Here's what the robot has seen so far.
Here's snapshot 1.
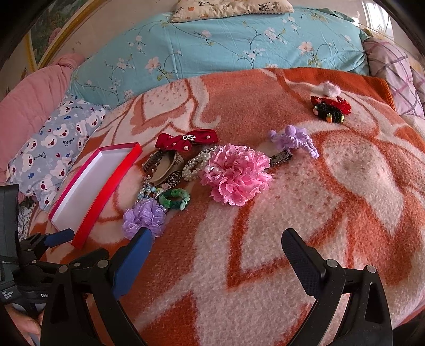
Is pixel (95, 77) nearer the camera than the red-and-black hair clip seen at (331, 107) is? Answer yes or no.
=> no
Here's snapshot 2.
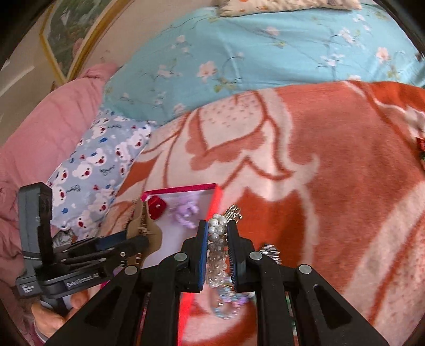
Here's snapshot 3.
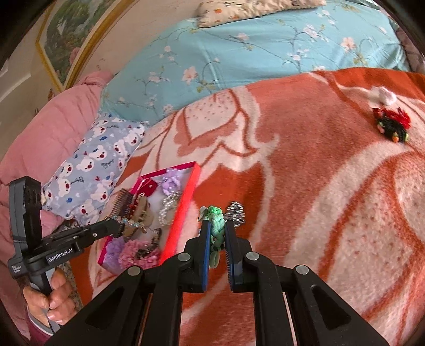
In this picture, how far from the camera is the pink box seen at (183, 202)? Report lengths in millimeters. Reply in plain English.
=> Maybe 302 millimetres.
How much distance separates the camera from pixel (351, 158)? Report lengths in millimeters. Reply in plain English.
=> Pixel (351, 158) sits about 189 millimetres away.
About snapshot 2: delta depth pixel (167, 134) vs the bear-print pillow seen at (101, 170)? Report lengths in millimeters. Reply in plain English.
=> Roughly 95 millimetres farther from the camera.
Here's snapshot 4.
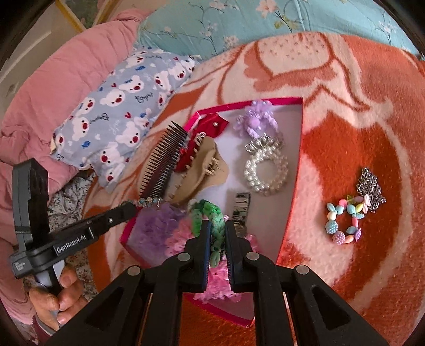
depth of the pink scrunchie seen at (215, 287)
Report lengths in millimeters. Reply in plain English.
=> Somewhere near 117 millimetres.
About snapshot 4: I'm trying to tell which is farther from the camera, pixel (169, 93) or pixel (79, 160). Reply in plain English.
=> Pixel (169, 93), it's more distant.
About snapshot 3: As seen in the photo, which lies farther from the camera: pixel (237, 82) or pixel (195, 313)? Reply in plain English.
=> It would be pixel (237, 82).
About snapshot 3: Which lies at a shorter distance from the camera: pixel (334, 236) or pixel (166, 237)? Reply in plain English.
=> That's pixel (334, 236).
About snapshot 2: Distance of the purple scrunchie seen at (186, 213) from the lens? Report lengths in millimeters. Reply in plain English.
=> Roughly 287 millimetres.
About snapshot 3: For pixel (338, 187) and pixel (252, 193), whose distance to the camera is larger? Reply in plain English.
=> Probably pixel (252, 193).
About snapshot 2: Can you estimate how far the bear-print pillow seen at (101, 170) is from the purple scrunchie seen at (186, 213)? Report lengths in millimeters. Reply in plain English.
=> Just about 374 millimetres.
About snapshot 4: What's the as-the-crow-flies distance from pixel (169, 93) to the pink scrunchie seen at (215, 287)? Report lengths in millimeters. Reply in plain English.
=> About 546 millimetres apart.
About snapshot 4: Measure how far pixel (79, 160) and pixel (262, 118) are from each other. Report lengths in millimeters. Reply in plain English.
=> It's about 481 millimetres.
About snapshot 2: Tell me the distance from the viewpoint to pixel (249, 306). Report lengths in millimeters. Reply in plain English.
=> Roughly 163 millimetres from the viewpoint.
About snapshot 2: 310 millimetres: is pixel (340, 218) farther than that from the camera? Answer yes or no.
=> no
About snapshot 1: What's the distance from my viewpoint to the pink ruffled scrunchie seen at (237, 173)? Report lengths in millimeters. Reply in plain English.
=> Its depth is about 178 millimetres.
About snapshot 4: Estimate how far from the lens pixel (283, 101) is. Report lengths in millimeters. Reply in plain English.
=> Looks like 217 millimetres.
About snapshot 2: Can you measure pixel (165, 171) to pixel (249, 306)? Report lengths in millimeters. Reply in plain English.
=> Estimated: 391 millimetres.
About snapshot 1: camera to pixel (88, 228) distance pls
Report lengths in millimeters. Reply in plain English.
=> It's roughly 236 millimetres from the lens.
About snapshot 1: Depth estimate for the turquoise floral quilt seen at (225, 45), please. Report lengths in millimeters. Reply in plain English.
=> Around 421 millimetres.
